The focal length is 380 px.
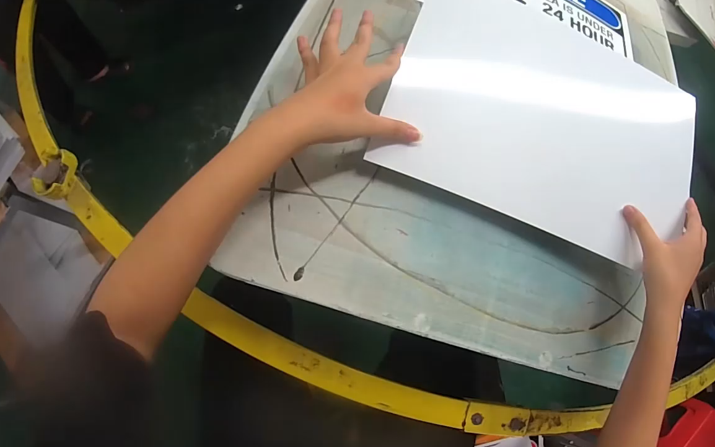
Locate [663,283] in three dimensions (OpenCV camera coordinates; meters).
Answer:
(0.279, 0.042, 0.262)

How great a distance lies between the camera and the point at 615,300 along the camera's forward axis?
35.9cm

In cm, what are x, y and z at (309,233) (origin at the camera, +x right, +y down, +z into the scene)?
(-4.3, 0.8, 34.2)

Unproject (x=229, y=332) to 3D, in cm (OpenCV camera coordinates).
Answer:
(-16.3, 13.4, 44.8)

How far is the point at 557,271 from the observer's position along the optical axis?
14.24 inches

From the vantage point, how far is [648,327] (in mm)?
273

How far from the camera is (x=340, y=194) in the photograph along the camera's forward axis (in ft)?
1.159

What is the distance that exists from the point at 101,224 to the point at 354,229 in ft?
1.282

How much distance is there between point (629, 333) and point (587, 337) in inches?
2.82

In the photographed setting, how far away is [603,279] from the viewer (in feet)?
1.196

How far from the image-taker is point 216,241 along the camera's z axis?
0.883ft

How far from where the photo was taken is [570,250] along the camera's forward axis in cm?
36.8

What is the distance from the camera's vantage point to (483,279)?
35.4 centimetres

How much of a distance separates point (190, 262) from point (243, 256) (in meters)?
0.092

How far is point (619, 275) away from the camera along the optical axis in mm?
366
